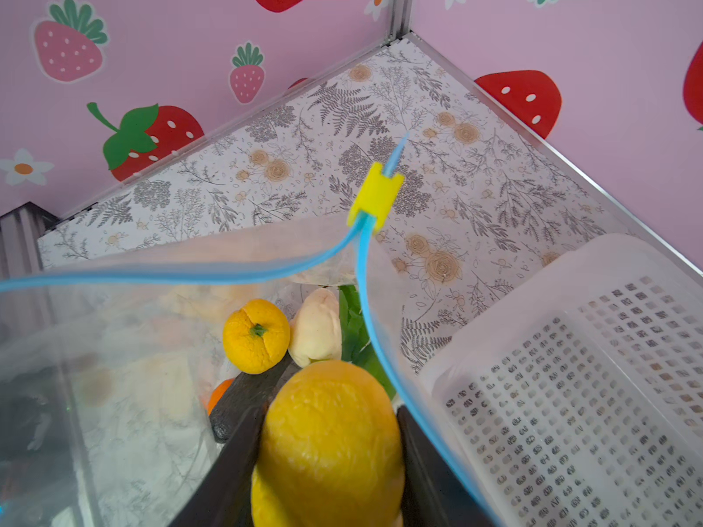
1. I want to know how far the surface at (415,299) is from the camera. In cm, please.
38.4
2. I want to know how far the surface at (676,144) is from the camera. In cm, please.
37.3
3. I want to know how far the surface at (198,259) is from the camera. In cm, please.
39.4
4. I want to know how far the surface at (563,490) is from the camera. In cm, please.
31.5
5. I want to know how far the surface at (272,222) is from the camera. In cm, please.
42.2
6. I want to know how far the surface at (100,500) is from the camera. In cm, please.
30.5
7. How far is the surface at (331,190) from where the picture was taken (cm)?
44.3
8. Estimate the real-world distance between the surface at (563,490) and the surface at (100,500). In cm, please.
48.2
